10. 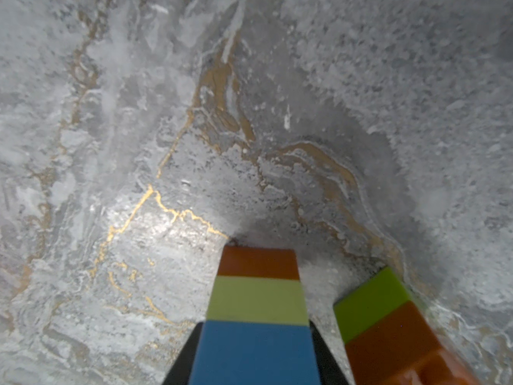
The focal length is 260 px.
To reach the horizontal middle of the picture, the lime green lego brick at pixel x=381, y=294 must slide left.
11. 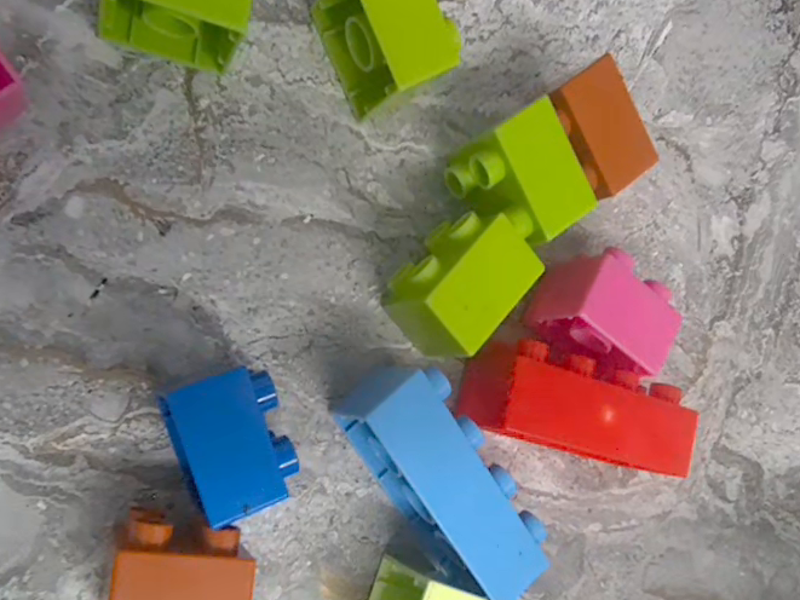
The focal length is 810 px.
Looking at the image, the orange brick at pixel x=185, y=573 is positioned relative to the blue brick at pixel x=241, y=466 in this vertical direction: down.
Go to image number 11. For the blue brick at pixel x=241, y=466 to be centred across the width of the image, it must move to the right.
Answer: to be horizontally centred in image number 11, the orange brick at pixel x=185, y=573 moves right.
